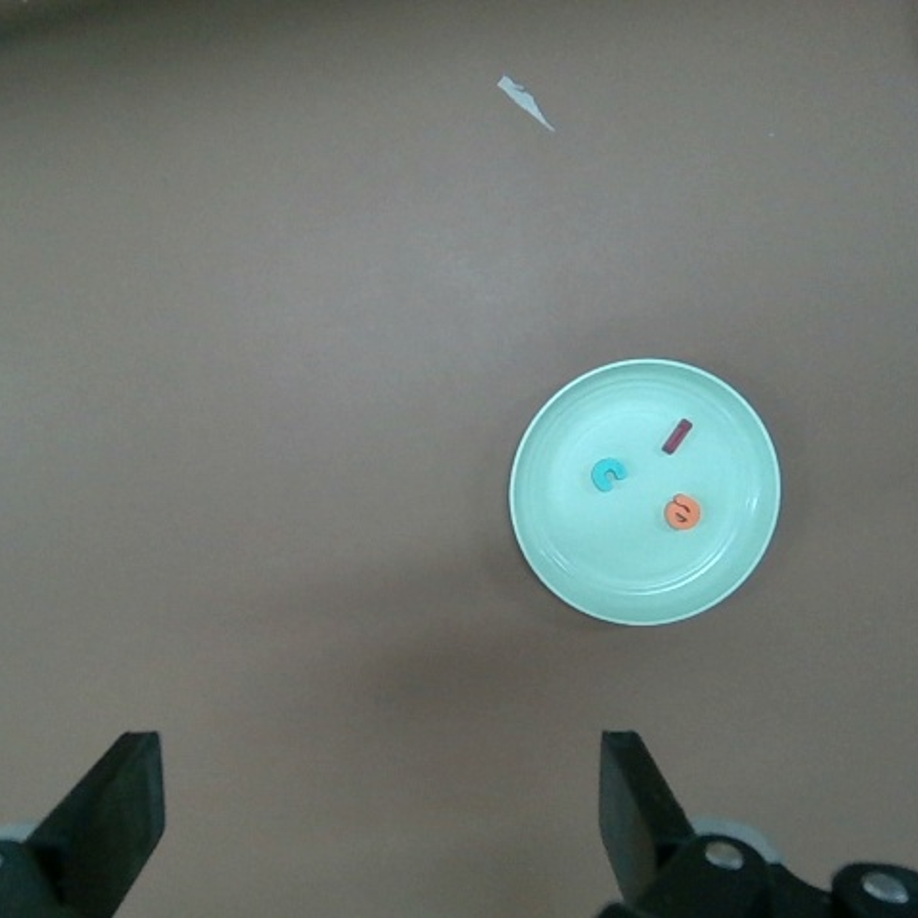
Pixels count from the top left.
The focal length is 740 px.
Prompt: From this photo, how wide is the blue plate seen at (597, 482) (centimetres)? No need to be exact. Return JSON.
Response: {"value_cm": 20}

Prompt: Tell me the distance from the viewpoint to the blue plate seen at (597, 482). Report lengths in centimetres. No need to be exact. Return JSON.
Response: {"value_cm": 56}

